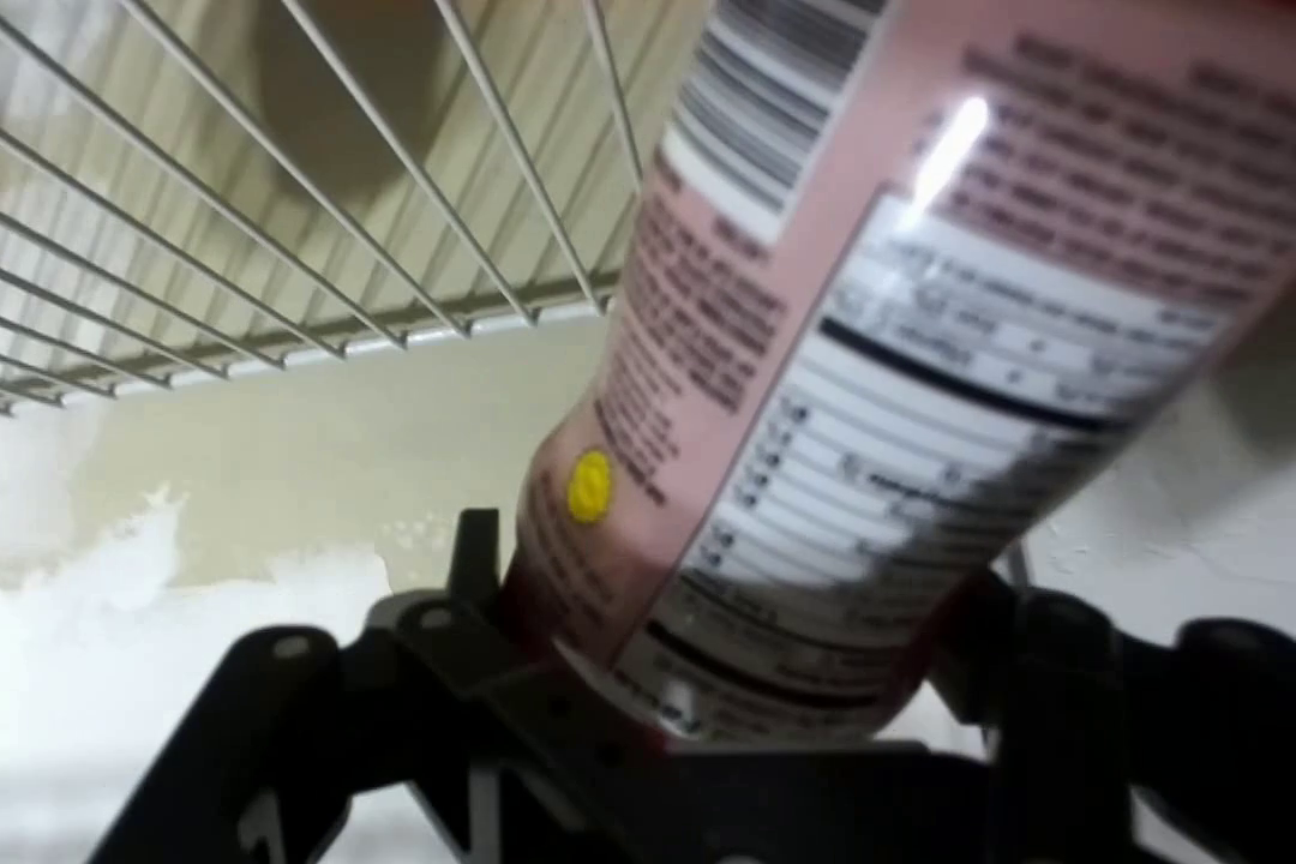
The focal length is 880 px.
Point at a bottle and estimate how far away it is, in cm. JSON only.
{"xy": [963, 244], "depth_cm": 8.1}
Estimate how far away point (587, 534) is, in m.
0.12
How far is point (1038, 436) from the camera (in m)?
0.09
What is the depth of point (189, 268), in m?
0.27
